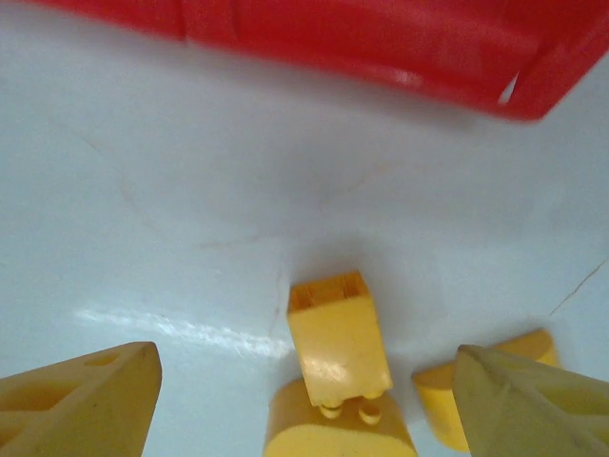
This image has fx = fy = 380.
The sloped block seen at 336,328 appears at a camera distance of 13.4 centimetres.
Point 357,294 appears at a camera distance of 13.6 centimetres.
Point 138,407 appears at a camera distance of 8.4 centimetres.
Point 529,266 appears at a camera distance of 16.2 centimetres.
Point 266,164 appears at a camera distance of 15.6 centimetres.
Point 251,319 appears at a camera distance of 16.7 centimetres.
